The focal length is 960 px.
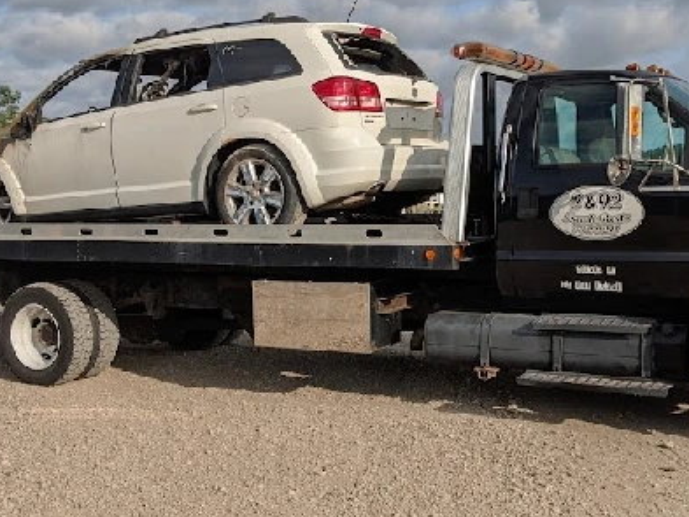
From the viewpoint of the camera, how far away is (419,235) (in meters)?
6.19

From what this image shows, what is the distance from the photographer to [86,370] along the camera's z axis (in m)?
7.82

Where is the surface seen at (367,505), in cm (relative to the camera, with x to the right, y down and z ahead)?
(11, 119, 464)

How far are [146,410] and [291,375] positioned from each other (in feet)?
4.64

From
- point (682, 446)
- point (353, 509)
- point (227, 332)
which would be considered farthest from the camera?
point (227, 332)

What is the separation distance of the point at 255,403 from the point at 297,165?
171cm

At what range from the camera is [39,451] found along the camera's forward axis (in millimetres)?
5854

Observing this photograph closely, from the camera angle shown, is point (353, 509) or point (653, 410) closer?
point (353, 509)

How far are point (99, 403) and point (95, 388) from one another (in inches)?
23.1

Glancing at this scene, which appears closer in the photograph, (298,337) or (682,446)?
(682,446)

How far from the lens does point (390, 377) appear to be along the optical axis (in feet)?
25.3

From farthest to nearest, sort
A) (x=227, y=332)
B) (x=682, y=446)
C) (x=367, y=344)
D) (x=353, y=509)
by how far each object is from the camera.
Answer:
1. (x=227, y=332)
2. (x=367, y=344)
3. (x=682, y=446)
4. (x=353, y=509)

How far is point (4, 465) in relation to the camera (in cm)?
557

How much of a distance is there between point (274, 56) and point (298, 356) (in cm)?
304

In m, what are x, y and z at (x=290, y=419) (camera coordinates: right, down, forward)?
(-0.35, 1.06, 6.34)

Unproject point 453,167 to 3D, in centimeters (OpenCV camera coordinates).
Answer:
(71, -59, 623)

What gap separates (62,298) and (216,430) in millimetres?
2255

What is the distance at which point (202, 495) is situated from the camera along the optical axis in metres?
4.89

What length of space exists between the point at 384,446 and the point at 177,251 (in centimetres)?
223

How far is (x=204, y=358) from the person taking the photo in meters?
8.88

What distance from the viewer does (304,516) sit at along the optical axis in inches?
178

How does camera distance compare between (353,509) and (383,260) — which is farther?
(383,260)

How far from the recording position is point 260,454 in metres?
5.56
